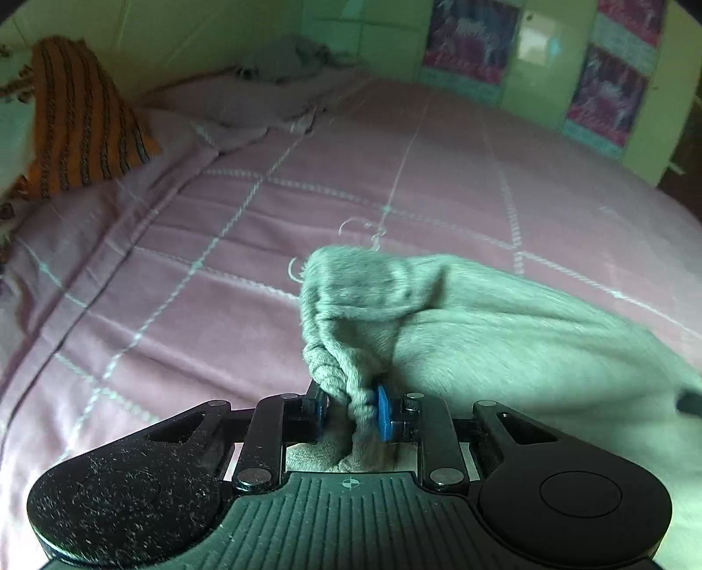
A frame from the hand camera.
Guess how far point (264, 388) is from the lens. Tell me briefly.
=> Looks like 0.212 m.
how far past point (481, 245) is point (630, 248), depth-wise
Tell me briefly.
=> Estimated 0.081 m.
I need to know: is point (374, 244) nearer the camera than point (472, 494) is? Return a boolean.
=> false
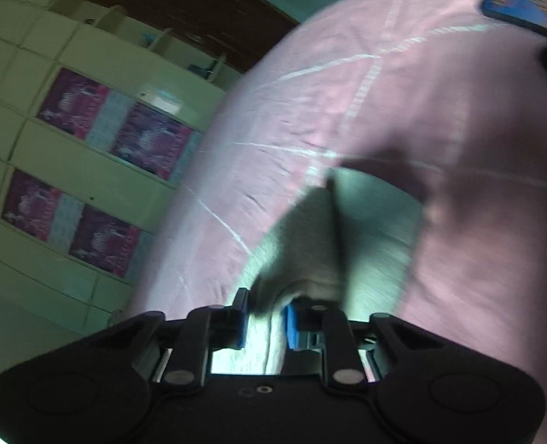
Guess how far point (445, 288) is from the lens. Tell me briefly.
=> Looks like 0.124 m.
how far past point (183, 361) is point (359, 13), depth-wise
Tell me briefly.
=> Estimated 0.275 m.
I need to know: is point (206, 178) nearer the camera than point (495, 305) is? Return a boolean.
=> false
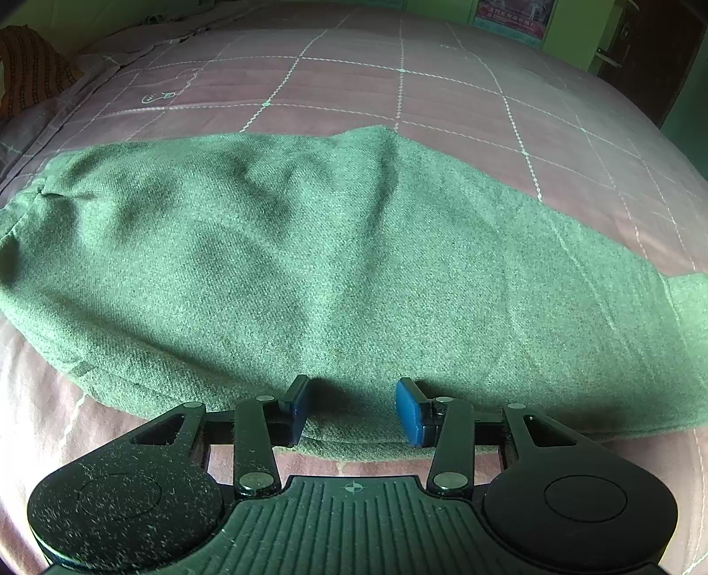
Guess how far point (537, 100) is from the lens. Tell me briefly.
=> Looks like 0.431 m.
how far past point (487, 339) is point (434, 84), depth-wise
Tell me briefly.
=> Estimated 0.206 m.
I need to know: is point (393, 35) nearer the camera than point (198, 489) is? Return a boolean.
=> false
